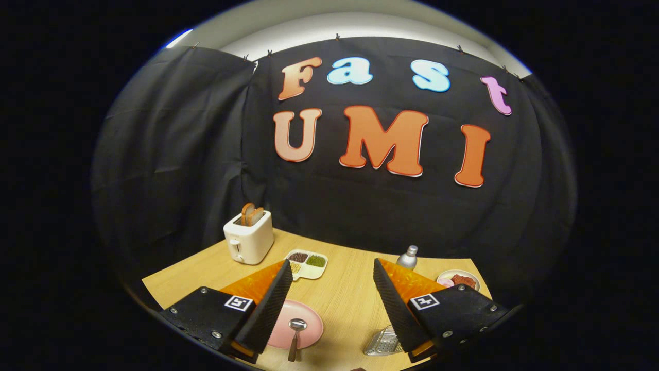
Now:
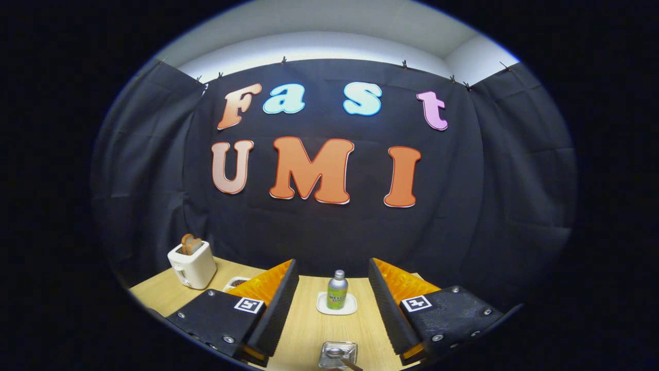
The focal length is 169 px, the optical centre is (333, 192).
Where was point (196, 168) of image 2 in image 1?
[255, 138]
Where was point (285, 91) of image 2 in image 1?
[349, 64]
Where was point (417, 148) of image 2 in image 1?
[487, 129]
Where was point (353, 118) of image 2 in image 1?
[424, 93]
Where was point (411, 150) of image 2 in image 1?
[481, 130]
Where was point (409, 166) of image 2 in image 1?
[480, 145]
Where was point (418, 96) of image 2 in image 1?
[482, 79]
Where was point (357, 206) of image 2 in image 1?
[428, 180]
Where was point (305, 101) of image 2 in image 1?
[372, 73]
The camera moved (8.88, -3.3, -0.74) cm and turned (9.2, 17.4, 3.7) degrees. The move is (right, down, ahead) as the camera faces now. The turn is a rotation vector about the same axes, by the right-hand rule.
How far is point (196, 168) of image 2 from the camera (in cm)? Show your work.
In image 1: (255, 138)
Lens distortion: too large to triangulate
Depth by eye ≈ 76.5 cm
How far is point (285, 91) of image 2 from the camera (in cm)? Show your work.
In image 1: (349, 64)
Lens distortion: too large to triangulate
Depth by eye ≈ 69.9 cm
